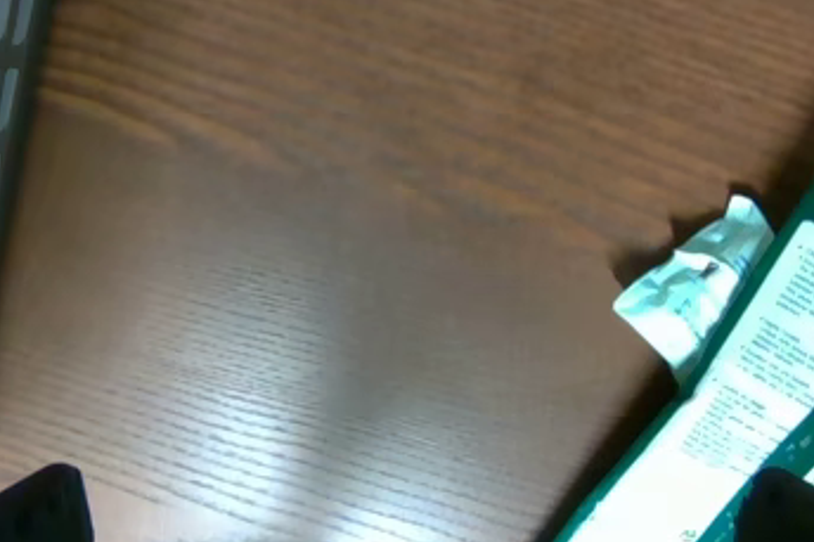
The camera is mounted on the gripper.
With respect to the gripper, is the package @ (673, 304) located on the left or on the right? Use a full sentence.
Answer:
Relative to my fingers, the package @ (673, 304) is on my right.
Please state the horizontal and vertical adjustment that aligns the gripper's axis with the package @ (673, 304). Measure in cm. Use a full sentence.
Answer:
The sideways and vertical offset from the gripper's axis to the package @ (673, 304) is 12.5 centimeters right and 11.3 centimeters down.
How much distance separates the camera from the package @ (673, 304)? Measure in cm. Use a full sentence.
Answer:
The z-distance from the camera to the package @ (673, 304) is 35.6 centimeters.
